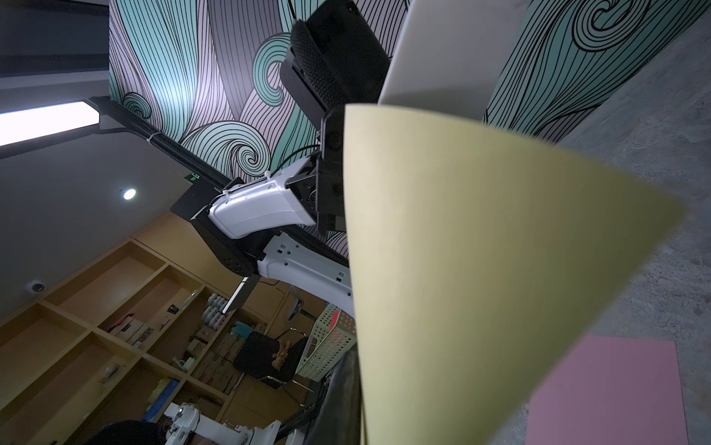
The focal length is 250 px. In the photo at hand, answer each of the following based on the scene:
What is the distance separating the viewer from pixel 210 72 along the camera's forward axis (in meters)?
0.61

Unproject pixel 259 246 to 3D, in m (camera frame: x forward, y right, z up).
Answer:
(0.389, -0.160, -0.039)

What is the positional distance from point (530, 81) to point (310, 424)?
103.4 cm

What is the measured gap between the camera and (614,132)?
0.38 metres

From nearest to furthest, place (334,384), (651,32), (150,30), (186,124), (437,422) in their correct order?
(437,422), (334,384), (651,32), (150,30), (186,124)

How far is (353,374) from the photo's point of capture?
71 millimetres

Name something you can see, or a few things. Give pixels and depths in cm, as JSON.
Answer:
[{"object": "pink paper", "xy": [604, 389], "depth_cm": 23.2}]

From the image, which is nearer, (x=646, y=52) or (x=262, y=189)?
(x=262, y=189)

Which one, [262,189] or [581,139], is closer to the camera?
[262,189]

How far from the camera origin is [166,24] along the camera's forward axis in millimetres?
576

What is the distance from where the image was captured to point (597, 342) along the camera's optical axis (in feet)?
0.84

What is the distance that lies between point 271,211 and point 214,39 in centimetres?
53.1

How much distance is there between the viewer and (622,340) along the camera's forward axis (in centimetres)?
24.0

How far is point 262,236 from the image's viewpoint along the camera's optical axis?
15.41 inches

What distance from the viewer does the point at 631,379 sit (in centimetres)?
22.1

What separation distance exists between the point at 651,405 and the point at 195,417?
109.0 centimetres

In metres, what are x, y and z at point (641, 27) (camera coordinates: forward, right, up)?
(0.424, 0.478, 0.305)

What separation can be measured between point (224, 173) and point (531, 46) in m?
0.81
